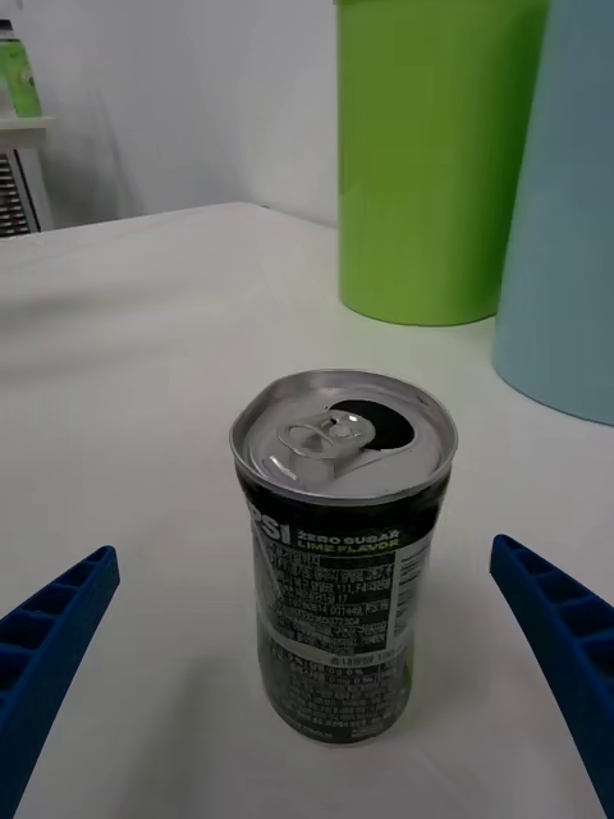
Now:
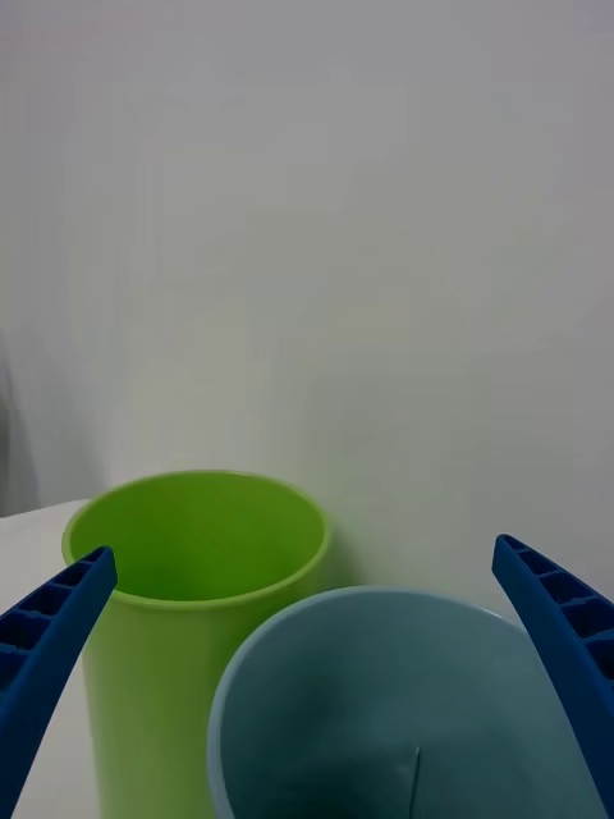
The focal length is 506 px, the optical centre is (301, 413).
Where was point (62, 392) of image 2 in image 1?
[187, 111]
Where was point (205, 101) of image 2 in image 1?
out of view
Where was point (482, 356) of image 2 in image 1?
out of view
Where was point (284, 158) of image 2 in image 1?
out of view
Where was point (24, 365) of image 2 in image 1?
[136, 110]
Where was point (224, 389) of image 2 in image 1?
out of view
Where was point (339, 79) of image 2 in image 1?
out of view
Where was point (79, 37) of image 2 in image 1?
out of view
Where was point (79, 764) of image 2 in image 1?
[313, 293]
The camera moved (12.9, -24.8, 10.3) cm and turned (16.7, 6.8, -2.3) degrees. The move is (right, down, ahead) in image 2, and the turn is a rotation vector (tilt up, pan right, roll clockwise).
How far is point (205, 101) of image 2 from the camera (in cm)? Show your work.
In image 1: out of view, so can't triangulate
Depth ≈ 42.5 cm
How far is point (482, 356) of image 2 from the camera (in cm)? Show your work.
In image 1: out of view, so can't triangulate
Depth ≈ 26.6 cm
